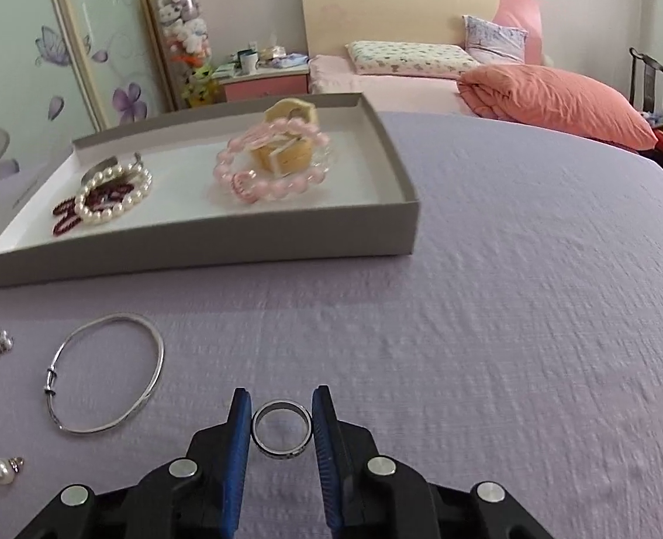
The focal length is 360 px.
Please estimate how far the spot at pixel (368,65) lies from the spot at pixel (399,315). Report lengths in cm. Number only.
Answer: 169
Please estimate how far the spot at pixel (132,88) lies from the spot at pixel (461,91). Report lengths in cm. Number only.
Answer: 157
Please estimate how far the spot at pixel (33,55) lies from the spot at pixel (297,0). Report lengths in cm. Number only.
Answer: 145
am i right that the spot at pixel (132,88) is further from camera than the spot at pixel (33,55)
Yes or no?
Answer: Yes.
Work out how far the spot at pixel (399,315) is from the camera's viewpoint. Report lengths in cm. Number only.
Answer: 17
